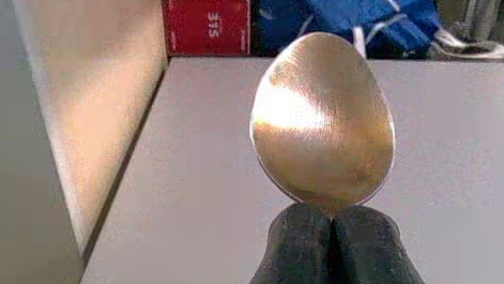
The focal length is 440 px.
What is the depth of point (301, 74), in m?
0.131
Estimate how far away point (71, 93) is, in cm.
26.8
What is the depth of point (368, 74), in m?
0.136
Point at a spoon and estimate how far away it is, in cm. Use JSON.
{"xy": [322, 136], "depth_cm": 12.7}
